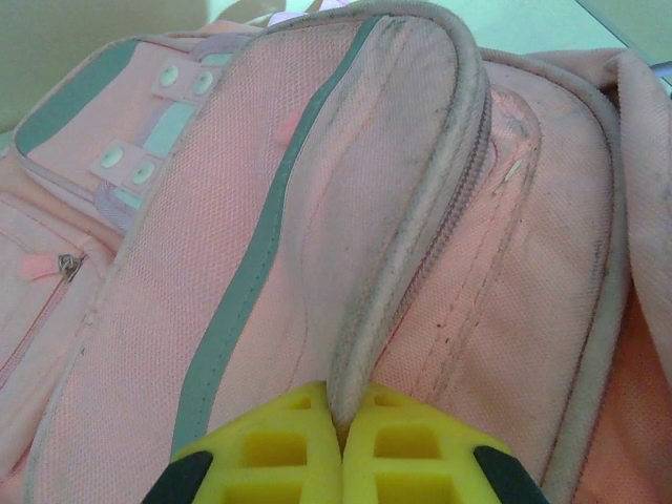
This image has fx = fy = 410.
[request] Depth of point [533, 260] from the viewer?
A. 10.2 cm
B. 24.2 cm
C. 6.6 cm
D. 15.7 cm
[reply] A.
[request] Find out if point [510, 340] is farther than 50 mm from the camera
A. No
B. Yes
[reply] B.
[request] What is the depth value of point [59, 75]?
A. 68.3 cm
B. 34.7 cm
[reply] B.
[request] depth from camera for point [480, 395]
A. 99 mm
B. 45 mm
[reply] A.
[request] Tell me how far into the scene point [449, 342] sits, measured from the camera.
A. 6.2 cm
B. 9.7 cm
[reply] B.
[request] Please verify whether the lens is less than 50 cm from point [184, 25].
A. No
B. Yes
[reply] B.
